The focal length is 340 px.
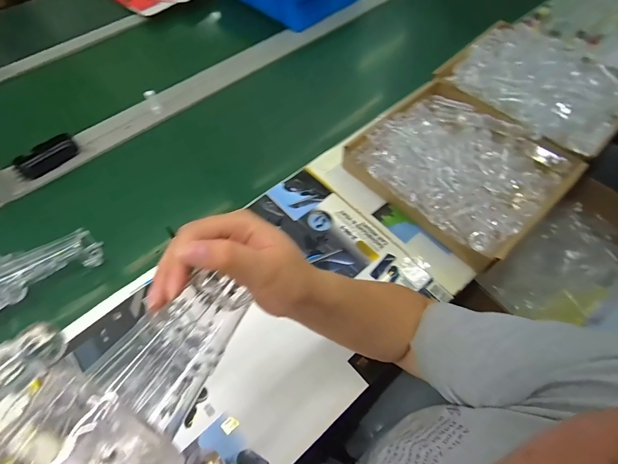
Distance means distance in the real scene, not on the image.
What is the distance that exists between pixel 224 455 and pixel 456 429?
269 millimetres

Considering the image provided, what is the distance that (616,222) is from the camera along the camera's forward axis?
0.677 meters

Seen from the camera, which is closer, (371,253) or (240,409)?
(240,409)

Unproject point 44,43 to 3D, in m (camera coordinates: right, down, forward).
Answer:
(-0.893, -0.636, 1.142)

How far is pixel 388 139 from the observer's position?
572 mm

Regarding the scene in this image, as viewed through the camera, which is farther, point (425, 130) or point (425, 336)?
point (425, 130)

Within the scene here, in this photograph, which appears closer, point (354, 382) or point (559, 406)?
point (559, 406)

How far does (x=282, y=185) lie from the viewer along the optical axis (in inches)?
24.11

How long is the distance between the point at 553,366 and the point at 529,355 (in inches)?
0.77

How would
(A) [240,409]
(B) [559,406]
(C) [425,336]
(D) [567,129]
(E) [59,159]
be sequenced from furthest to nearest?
(E) [59,159] → (D) [567,129] → (A) [240,409] → (C) [425,336] → (B) [559,406]

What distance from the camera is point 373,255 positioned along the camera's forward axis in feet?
1.757

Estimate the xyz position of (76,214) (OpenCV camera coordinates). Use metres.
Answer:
(-0.557, -0.042, 0.811)

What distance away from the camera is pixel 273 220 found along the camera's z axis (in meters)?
0.573

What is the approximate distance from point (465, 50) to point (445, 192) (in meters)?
0.407

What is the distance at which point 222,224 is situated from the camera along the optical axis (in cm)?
22.2

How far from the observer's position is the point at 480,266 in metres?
0.490

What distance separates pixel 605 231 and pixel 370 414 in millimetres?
613

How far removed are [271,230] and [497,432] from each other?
0.755 ft

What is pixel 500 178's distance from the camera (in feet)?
1.814

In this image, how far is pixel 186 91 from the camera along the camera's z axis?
76.6 cm

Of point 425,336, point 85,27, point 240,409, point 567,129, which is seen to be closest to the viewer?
point 425,336

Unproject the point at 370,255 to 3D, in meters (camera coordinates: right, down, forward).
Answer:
(0.097, 0.037, 0.536)

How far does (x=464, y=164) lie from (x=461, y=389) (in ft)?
1.227
